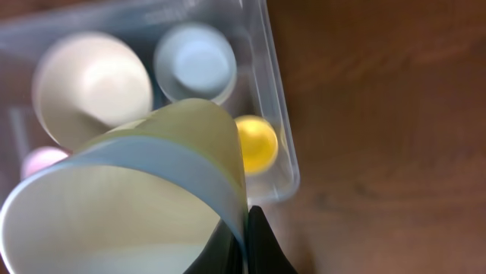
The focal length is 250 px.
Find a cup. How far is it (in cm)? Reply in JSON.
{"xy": [92, 88], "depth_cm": 39.7}
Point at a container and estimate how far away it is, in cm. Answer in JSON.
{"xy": [134, 20], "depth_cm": 32.4}
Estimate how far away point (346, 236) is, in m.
0.429
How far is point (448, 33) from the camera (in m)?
0.404
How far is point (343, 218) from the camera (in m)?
0.428
